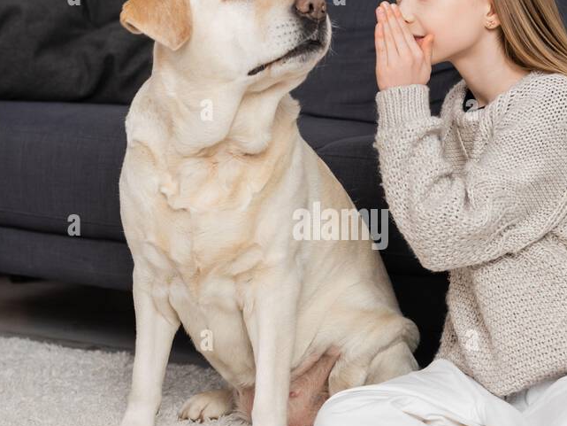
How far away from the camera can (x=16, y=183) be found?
2.76 meters

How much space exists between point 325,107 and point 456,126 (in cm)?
97

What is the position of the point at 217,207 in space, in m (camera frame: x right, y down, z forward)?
(-0.10, -0.01, 1.91)

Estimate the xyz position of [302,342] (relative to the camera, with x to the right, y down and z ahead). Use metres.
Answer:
(0.03, 0.22, 2.08)

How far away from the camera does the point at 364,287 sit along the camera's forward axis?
2.12 m

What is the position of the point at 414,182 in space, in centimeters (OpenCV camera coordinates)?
(19, -4, 179)

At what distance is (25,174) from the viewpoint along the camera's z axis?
8.98ft

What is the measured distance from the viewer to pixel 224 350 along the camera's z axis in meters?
2.04

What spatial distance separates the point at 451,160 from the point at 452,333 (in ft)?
0.93

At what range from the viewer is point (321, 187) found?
2.08 meters

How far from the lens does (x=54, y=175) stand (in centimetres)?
269

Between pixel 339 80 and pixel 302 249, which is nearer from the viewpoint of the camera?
pixel 302 249

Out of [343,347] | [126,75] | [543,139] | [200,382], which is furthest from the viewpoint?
[126,75]

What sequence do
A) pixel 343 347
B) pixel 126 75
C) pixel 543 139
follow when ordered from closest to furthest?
pixel 543 139 → pixel 343 347 → pixel 126 75

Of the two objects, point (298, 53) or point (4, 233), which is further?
point (4, 233)

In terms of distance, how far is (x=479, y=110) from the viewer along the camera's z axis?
1.91 metres

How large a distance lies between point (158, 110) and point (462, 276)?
21.7 inches

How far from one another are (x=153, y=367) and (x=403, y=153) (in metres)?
0.58

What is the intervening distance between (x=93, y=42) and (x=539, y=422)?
1.83 metres

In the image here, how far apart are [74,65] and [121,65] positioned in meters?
0.12

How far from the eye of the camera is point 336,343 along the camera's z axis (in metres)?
2.10

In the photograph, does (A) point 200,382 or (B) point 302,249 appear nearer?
(B) point 302,249

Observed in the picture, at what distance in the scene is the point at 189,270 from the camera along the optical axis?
1.95 metres
